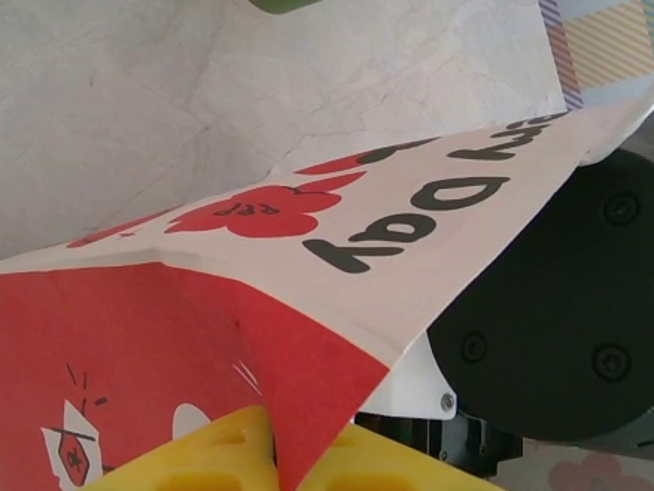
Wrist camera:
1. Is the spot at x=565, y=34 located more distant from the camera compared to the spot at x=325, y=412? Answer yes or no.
yes
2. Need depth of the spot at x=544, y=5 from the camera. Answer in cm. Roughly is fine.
73
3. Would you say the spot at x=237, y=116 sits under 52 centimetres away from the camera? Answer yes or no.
yes
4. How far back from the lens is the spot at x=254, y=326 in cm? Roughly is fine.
8
